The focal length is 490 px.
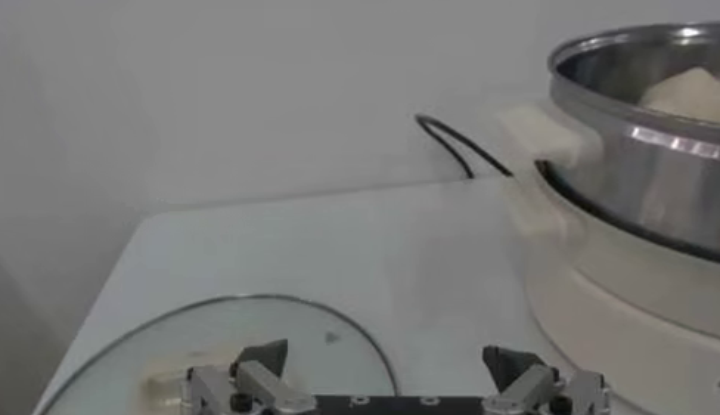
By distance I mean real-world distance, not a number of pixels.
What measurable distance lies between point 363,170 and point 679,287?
1.407ft

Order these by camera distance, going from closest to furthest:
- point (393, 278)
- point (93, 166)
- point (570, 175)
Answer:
point (570, 175) → point (393, 278) → point (93, 166)

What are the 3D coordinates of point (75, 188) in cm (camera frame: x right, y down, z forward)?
(-36.4, -2.4, 62.1)

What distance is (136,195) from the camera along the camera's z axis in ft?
2.088

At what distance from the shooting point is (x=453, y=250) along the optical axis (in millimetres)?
545

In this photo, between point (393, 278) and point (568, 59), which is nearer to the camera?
point (568, 59)

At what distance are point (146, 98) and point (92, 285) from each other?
29.6cm

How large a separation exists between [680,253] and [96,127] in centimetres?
60.6

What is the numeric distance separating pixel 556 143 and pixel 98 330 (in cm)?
43.4

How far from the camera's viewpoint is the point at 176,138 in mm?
609

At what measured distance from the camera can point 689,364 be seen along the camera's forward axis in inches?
12.10

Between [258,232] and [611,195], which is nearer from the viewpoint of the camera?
[611,195]

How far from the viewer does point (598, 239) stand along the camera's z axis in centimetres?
32.4

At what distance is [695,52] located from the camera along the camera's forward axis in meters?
0.430

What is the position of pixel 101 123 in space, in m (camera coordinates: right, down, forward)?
(-0.311, -0.100, 0.588)

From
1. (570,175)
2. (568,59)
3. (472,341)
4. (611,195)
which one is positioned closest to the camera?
(611,195)

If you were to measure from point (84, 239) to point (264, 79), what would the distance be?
33.3 centimetres

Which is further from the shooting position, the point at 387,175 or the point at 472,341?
the point at 387,175

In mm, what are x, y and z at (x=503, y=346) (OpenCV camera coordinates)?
(126, 121, 418)

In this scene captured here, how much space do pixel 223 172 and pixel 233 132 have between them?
5.7 cm

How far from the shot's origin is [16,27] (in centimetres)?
52.9

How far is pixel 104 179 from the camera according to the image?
620 mm

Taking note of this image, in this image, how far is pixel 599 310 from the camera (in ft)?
1.129
